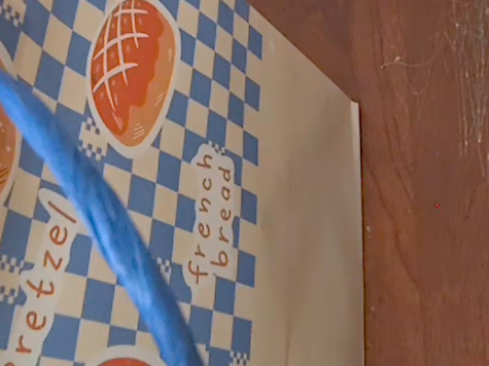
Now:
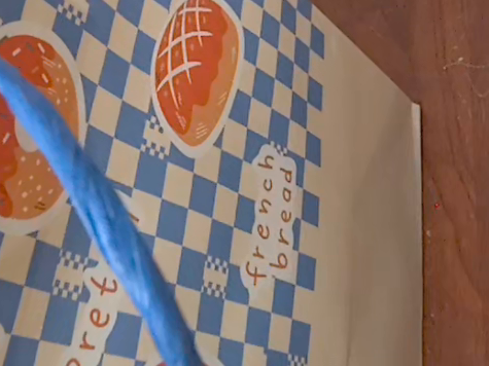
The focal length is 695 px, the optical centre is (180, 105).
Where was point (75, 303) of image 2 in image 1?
[11, 307]
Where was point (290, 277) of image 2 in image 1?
[231, 274]
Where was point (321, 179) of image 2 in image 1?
[259, 177]
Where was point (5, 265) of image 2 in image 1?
out of view
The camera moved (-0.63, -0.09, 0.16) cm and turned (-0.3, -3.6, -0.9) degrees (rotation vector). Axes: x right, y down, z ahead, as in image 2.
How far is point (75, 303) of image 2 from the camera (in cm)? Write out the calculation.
Match in image 1: (11, 307)
Lens distortion: small, but non-square pixels can throw off triangulation
Estimated depth ≈ 19.0 cm
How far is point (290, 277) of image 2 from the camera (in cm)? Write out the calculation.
Match in image 1: (231, 274)
Lens distortion: small, but non-square pixels can throw off triangulation
Estimated depth ≈ 26.2 cm
